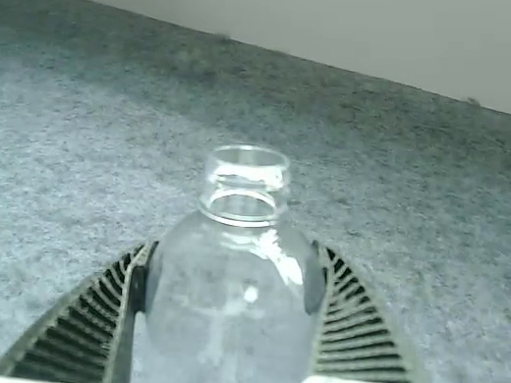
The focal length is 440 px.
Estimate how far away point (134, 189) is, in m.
0.294
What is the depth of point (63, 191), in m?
0.288
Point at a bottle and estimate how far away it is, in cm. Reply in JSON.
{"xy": [237, 280], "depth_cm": 9.4}
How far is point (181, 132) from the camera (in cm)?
34.7
